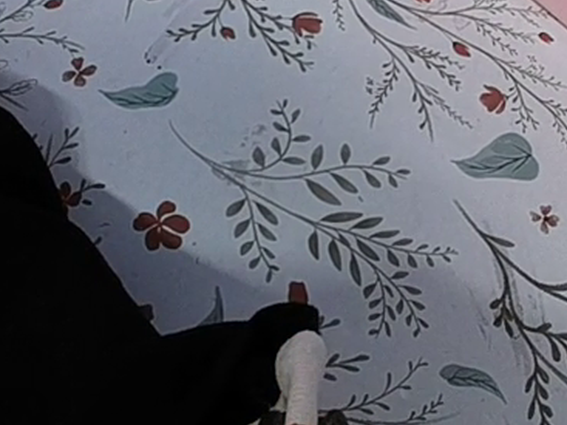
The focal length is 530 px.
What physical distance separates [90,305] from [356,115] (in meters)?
0.108

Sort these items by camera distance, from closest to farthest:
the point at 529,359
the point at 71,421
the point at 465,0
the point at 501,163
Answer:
1. the point at 71,421
2. the point at 529,359
3. the point at 501,163
4. the point at 465,0

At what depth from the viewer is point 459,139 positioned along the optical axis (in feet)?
0.591

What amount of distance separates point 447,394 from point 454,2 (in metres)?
0.154

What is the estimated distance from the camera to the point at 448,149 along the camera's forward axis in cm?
17.9

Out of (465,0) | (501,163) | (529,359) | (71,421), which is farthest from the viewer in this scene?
(465,0)

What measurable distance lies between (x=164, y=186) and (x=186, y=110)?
0.028 m

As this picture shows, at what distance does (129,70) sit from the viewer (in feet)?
0.593

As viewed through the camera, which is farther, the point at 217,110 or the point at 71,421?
the point at 217,110

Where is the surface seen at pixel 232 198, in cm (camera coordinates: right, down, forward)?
(-1.6, -0.4, 16.9)

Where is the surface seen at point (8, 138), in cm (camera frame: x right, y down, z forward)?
(-8.4, -2.1, 14.4)

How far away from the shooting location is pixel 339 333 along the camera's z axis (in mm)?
158

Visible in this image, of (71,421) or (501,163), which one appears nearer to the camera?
(71,421)

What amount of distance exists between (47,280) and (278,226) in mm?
73

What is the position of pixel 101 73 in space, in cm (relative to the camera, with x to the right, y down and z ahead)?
(-6.7, -5.0, 18.0)

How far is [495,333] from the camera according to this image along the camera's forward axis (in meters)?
0.160

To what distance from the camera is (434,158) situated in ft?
0.582

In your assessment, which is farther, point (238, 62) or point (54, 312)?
point (238, 62)

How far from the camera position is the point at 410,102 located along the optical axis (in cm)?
18.3

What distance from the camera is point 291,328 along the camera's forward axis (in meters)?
0.112

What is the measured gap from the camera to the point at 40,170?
0.151 m

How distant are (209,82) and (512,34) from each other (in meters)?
0.127

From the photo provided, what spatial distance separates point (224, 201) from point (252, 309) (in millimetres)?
36
